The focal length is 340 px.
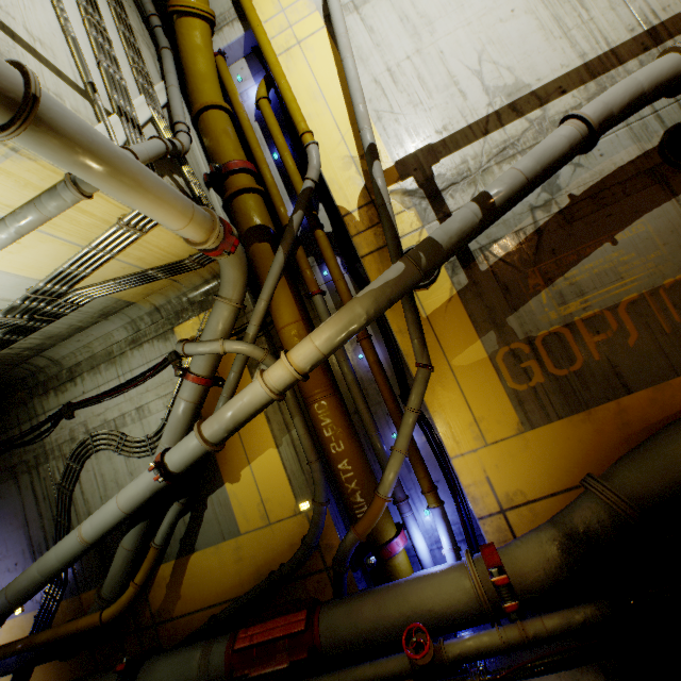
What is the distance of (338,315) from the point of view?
212 inches

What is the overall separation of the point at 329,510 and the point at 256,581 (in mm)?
2024

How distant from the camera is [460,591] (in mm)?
4645

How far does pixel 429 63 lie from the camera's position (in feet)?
21.8

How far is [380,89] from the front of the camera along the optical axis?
22.4ft

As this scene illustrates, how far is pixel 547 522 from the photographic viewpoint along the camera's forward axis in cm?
478

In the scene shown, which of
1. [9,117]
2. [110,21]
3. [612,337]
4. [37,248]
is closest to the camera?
[9,117]

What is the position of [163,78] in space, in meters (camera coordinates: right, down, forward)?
(-3.92, -5.81, 7.54)

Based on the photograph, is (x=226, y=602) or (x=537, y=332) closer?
(x=537, y=332)

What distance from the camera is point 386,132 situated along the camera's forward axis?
672cm

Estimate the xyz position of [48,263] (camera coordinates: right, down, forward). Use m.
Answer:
(-4.39, -1.16, 5.12)

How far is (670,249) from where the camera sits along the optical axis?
5.48 meters

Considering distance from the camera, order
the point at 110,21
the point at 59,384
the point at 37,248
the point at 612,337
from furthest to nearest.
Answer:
the point at 59,384 → the point at 110,21 → the point at 612,337 → the point at 37,248

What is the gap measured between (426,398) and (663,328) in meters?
3.86

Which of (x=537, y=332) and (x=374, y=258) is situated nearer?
(x=537, y=332)

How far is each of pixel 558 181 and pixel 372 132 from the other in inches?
134

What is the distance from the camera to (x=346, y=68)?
6.46 meters

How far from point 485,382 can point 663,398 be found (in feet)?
8.54

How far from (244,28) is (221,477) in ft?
32.3

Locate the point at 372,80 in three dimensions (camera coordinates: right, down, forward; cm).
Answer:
(66, -526, 689)

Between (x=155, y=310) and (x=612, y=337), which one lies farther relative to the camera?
(x=155, y=310)

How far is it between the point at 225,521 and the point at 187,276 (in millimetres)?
5012

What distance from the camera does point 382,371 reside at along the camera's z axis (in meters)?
6.40
